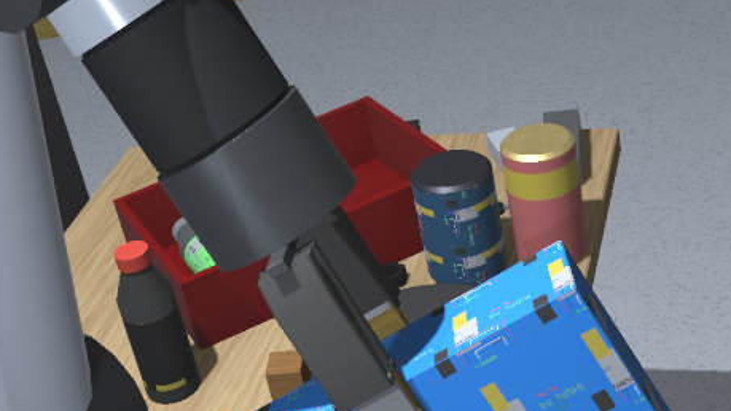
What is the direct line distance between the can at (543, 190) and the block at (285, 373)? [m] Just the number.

0.28

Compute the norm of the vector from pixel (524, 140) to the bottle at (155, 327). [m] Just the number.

0.37

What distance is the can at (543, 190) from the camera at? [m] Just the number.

1.24

